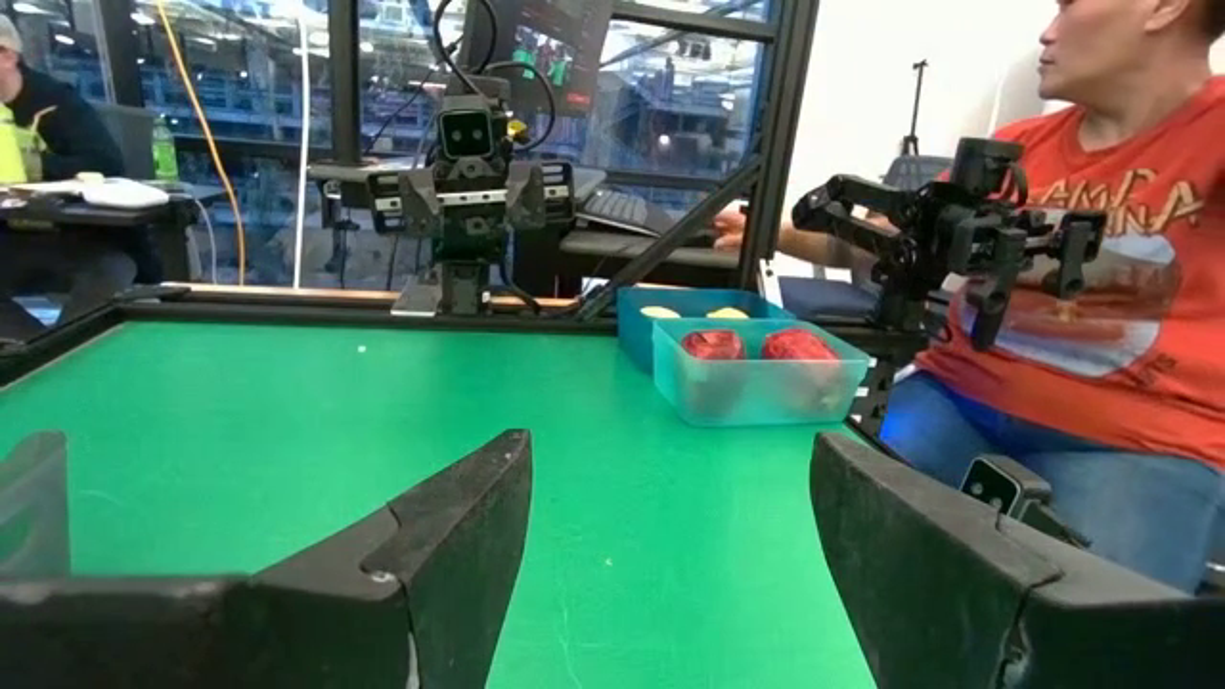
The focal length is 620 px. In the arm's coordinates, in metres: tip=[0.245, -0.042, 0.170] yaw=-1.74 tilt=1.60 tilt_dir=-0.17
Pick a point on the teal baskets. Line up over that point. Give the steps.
Teal baskets: at (737, 364)
Where the gripper would land: below the image
Gap right in the image ≈ 0.104 m
Gap up in the image ≈ 0.406 m
Image right, in the arm's axes = (cos(yaw), sin(yaw)) = (cos(-1.74), sin(-1.74)) = (-0.168, -0.986)
Image up, in the arm's axes = (-sin(yaw), cos(yaw)) = (0.986, -0.168)
Move = gap right · image right + gap up · image up = 0.104 · (-0.168, -0.986) + 0.406 · (0.986, -0.168) = (0.383, -0.171) m
New position = tip + move = (0.245, -0.042) + (0.383, -0.171) = (0.628, -0.213) m
Length of the move = √(0.383² + (-0.171)²) = 0.419 m
Lined up to begin with (within 0.02 m)? 0.419 ≥ 0.02, so no
